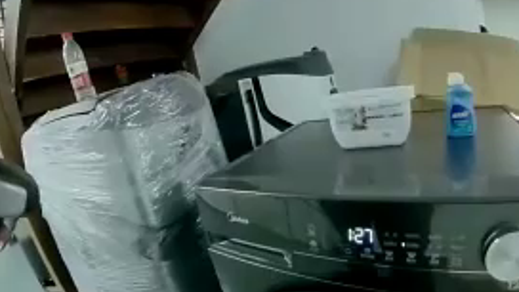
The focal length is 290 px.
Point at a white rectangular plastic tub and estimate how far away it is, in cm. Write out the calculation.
Pixel: (365, 119)
Endpoints: (331, 120), (411, 115)
Size in pixels = sqrt((411 - 331)^2 + (120 - 115)^2) = 80 px
Actual size ≈ 14.3 cm
Distance = focal length * actual size / size in pixels = 290 * 14.3 / 80 = 51.8 cm
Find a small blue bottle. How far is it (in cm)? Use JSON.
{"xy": [462, 123], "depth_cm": 43.5}
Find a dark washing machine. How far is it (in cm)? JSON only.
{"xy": [441, 247], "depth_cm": 29.2}
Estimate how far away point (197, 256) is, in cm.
92.0
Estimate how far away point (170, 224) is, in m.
0.839
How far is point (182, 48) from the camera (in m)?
2.057
